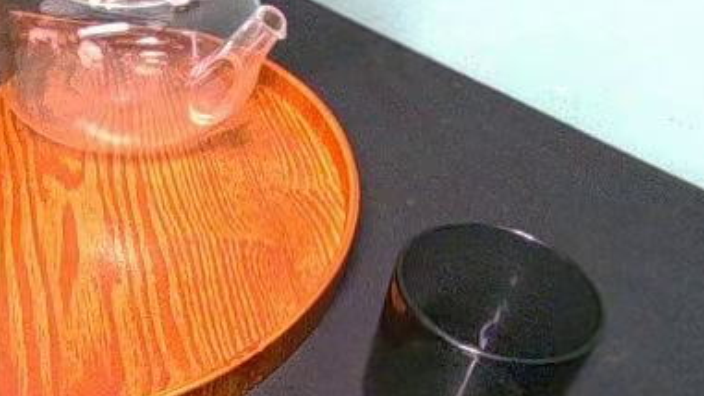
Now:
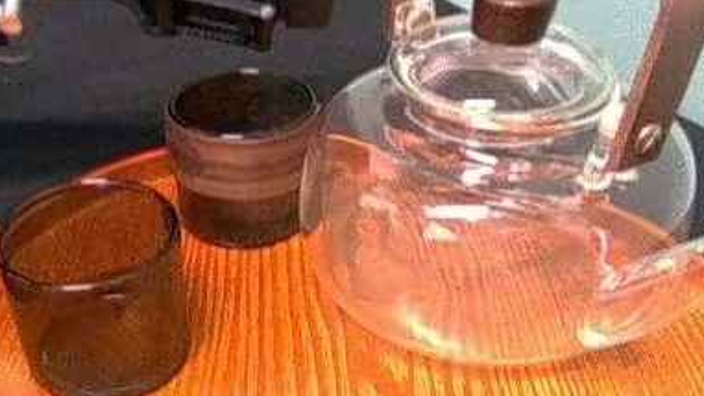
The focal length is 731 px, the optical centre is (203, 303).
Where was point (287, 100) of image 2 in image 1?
out of view
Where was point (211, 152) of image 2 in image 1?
out of view
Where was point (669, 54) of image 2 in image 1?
out of view
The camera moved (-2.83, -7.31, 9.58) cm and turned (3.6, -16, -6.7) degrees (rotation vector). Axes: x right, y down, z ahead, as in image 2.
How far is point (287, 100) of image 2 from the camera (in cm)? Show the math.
In image 1: out of view, so can't triangulate
Depth by eye ≈ 34.8 cm
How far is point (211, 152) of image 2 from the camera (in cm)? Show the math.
In image 1: out of view, so can't triangulate
Depth by eye ≈ 31.2 cm
